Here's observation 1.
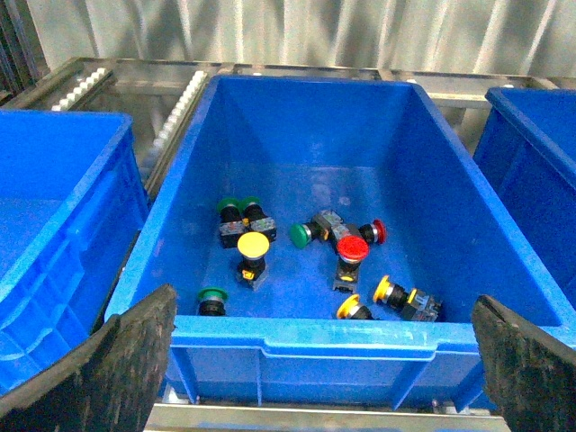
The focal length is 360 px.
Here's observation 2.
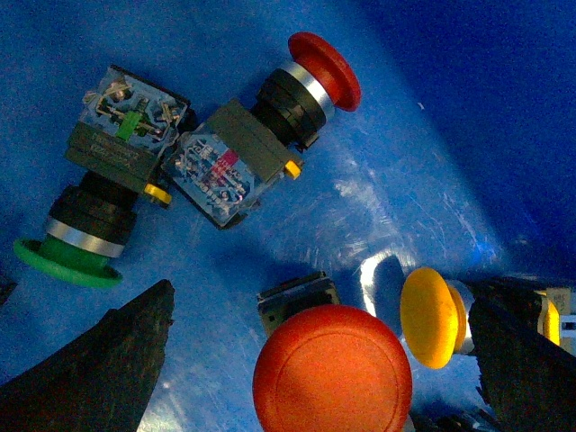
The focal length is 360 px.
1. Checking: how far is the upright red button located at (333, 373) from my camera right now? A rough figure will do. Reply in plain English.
The depth is 82 millimetres.
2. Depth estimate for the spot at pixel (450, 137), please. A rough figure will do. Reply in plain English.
Roughly 161 millimetres from the viewpoint.
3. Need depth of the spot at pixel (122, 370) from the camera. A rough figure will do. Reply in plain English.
Estimated at 75 millimetres.
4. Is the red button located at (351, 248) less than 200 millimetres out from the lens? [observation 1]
no
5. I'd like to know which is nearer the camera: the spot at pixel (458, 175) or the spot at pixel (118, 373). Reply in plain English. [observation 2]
Closer: the spot at pixel (118, 373)
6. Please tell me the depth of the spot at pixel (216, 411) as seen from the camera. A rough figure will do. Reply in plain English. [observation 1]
344 millimetres.
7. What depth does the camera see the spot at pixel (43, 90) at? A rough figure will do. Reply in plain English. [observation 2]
I'd estimate 157 millimetres.
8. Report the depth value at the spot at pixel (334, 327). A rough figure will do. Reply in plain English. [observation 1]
It's 255 millimetres away.
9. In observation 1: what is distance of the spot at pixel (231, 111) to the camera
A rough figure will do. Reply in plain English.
It's 640 millimetres away.
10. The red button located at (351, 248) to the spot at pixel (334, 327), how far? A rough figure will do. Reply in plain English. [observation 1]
About 196 millimetres.
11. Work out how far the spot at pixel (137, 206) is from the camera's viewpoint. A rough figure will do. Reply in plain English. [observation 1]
Approximately 511 millimetres.
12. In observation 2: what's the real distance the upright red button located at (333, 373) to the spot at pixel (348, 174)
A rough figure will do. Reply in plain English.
Just about 99 millimetres.
